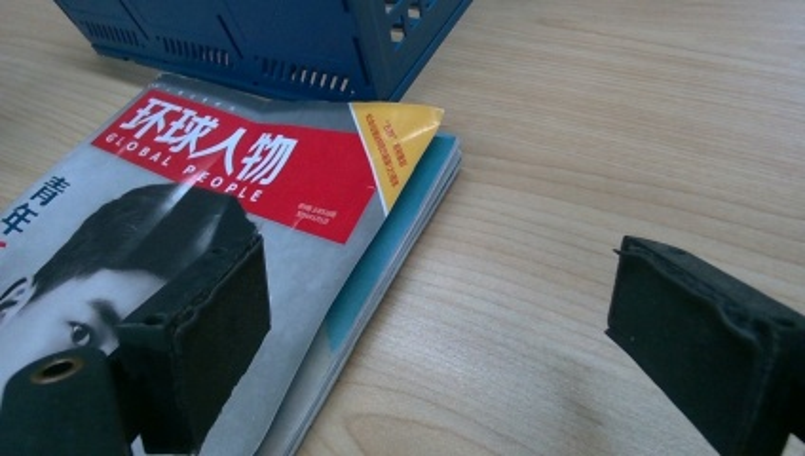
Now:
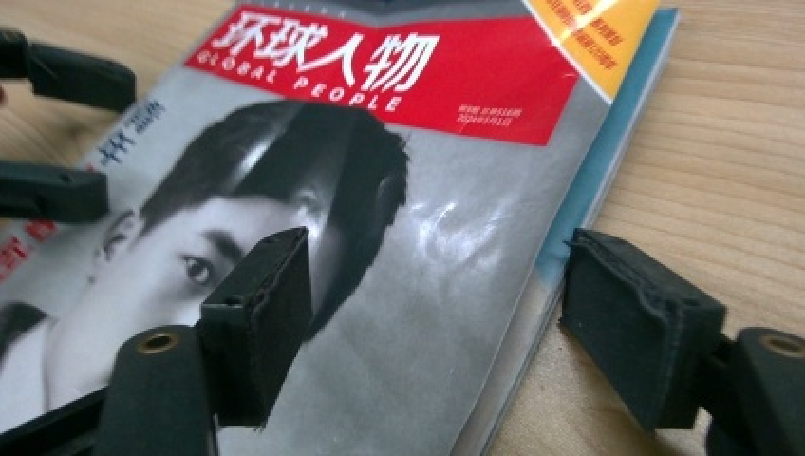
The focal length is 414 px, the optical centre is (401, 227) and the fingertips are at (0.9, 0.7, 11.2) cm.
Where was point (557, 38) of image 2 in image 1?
[370, 155]
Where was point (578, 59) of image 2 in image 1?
[378, 175]
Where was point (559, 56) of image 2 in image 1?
[369, 170]
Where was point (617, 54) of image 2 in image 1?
[401, 175]
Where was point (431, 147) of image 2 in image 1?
[274, 237]
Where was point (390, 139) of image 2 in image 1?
[247, 227]
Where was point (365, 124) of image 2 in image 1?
[232, 211]
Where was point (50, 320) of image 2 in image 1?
out of view
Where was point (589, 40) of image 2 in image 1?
[388, 160]
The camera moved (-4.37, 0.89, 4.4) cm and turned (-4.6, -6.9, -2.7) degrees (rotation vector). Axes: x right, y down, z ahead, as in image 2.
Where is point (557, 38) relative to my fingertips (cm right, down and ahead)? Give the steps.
Match in image 1: (370, 155)
Lens distortion: small
With the camera's turn undone = (370, 155) rotated by (4.6, 6.9, 2.7) degrees = (424, 120)
Shift in x = 424 - 557 = -133 px
Pixels from centre = 424 - 401 = 23 px
Depth = (focal length · move right - pixels from centre · move ahead) / shift = (414 · (-4.37) - 23 · 4.4) / (-133) = (-1809.18 - 101.2) / (-133) = -1910.38 / (-133) = 14.4 cm
Right of the camera = (x - centre x) · depth / focal length = (557 - 401) · 14.4 / 414 = 5.4 cm
Down from the camera = (y - centre y) · depth / focal length = (38 - 227) · 14.4 / 414 = -6.6 cm
From the fingertips = (right, down, depth) - fingertips = (5.4, -6.6, 14.4) - (0.9, 0.7, 11.2) = (4.5, -7.3, 3.2) cm
Is that point where the fingertips would close? no
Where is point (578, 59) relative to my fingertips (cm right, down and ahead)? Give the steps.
Match in image 1: (378, 175)
Lens distortion: small
With the camera's turn undone = (378, 175) rotated by (4.6, 6.9, 2.7) degrees = (431, 141)
Shift in x = 431 - 578 = -147 px
Pixels from centre = 431 - 401 = 30 px
Depth = (focal length · move right - pixels from centre · move ahead) / shift = (414 · (-4.37) - 30 · 4.4) / (-147) = (-1809.18 - 132) / (-147) = -1941.18 / (-147) = 13.2 cm
Right of the camera = (x - centre x) · depth / focal length = (578 - 401) · 13.2 / 414 = 5.6 cm
Down from the camera = (y - centre y) · depth / focal length = (59 - 227) · 13.2 / 414 = -5.4 cm
From the fingertips = (right, down, depth) - fingertips = (5.6, -5.4, 13.2) - (0.9, 0.7, 11.2) = (4.7, -6.1, 2.0) cm
Is that point where the fingertips would close? no
